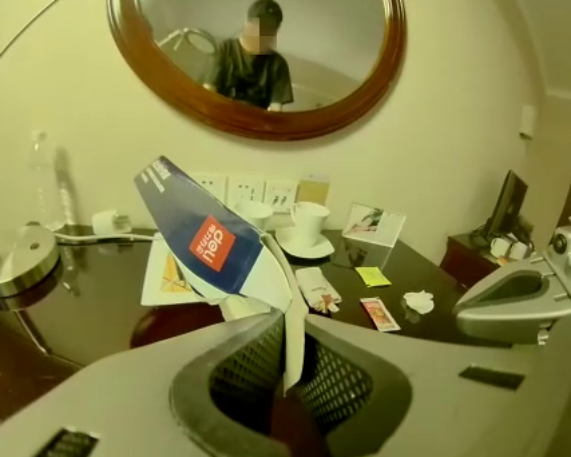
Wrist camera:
Distance from pixel column 326, row 312 to pixel column 301, row 251?
[A] 79mm [B] 170mm [C] 37mm [D] 365mm
B
Pixel column 258, row 376 to pixel column 273, row 206, how far?
[A] 469mm [B] 221mm
A
Say how far pixel column 112, row 82 is from pixel column 391, row 267.
[A] 524mm [B] 237mm [C] 780mm [D] 352mm
C
